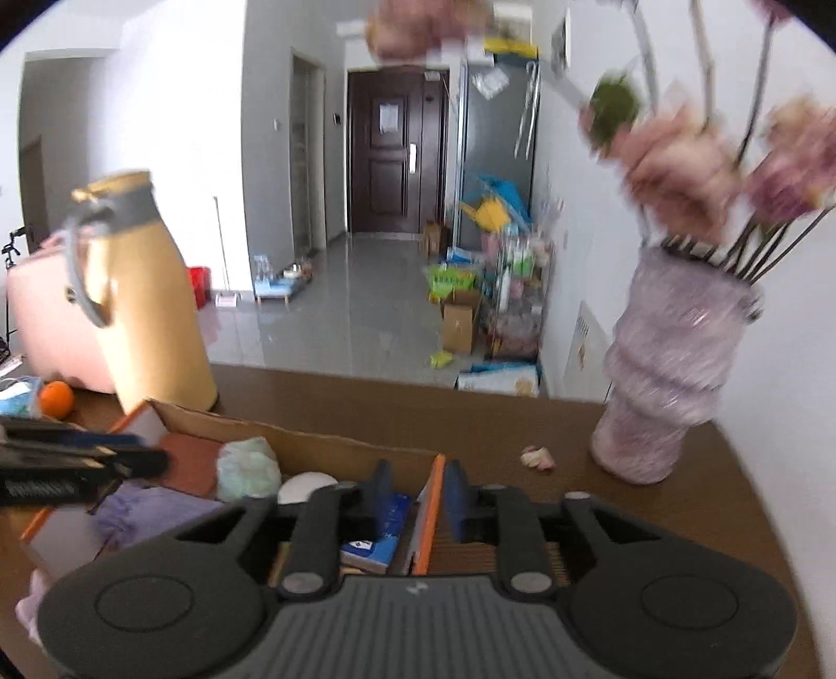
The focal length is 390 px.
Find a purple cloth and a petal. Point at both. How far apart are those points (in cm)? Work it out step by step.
Purple cloth: at (141, 510), depth ≈ 26.8 cm
Petal: at (538, 457), depth ≈ 39.7 cm
Gap across the image ≈ 37.7 cm
Depth gap = 39.7 - 26.8 = 12.9 cm
Straight-line distance = √(gap across the image² + depth gap²) = √(37.7² + 12.9²) = 39.8 cm
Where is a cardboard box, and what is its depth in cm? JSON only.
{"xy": [314, 444], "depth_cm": 33.3}
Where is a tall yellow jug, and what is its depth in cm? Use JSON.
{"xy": [139, 297], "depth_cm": 32.6}
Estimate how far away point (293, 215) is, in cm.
317.2
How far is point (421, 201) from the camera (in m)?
4.20
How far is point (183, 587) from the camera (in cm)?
4.8
